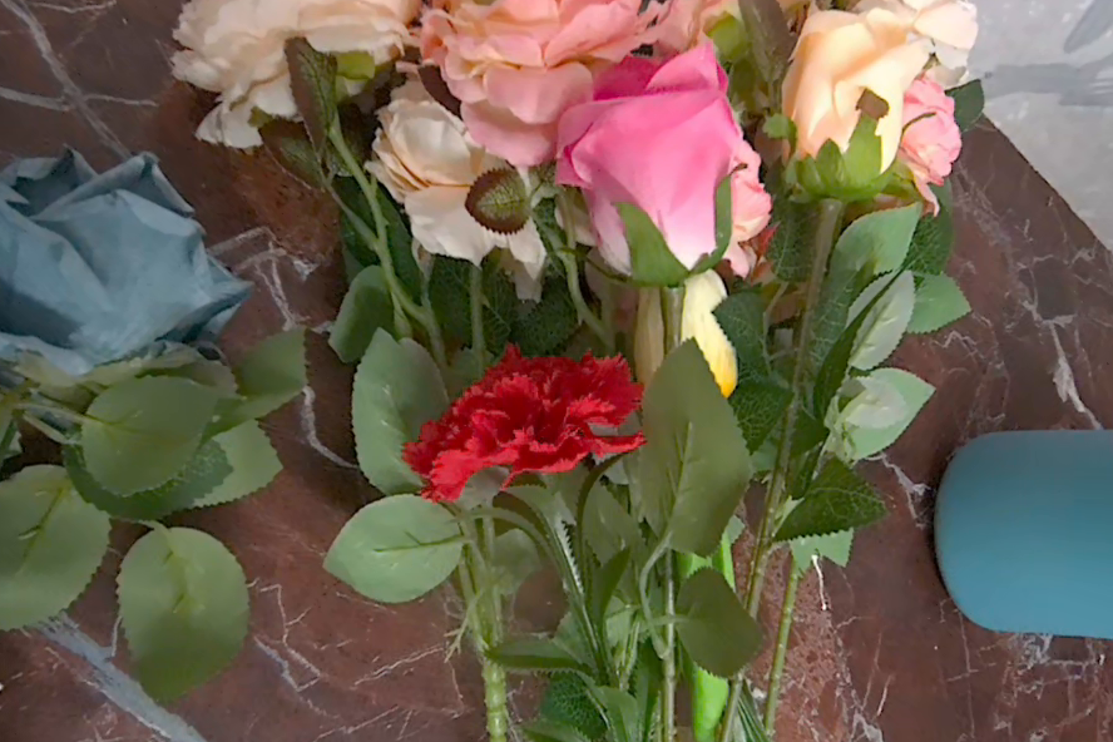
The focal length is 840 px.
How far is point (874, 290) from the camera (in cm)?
33.0
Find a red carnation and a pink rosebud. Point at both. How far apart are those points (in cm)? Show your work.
Red carnation: pixel (540, 418), depth ≈ 23.2 cm
Pink rosebud: pixel (933, 141), depth ≈ 33.8 cm
Offset in the image plane ≈ 19.0 cm
Depth offset = 33.8 - 23.2 = 10.6 cm
Straight-line distance = sqrt(offset in the image plane^2 + depth offset^2) = sqrt(19.0^2 + 10.6^2) = 21.8 cm
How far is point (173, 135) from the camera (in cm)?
26.6
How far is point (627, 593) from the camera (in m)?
0.286
